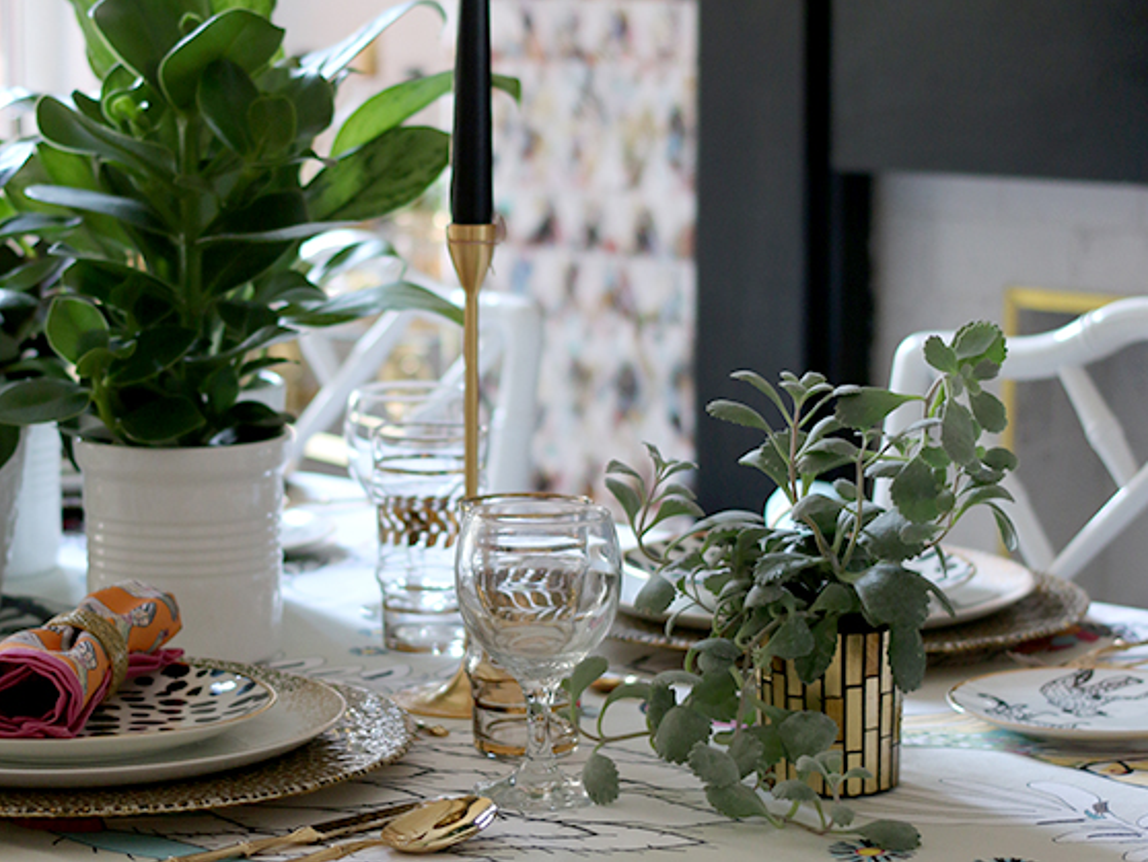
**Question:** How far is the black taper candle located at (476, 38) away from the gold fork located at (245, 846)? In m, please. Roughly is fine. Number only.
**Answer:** 0.5

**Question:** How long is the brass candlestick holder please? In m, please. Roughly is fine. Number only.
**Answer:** 0.3

